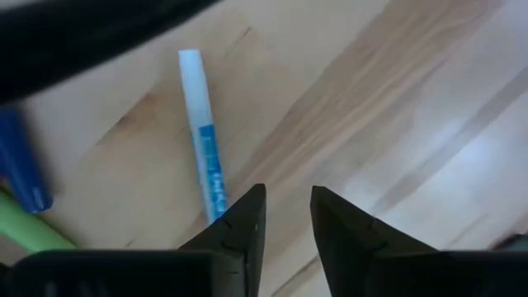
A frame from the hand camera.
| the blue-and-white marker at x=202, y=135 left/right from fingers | 39 mm left |
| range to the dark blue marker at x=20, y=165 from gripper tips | 106 mm |
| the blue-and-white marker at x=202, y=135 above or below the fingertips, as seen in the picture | above |
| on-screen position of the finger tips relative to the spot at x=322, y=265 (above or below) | above |
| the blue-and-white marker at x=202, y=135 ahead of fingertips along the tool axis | 19 mm |
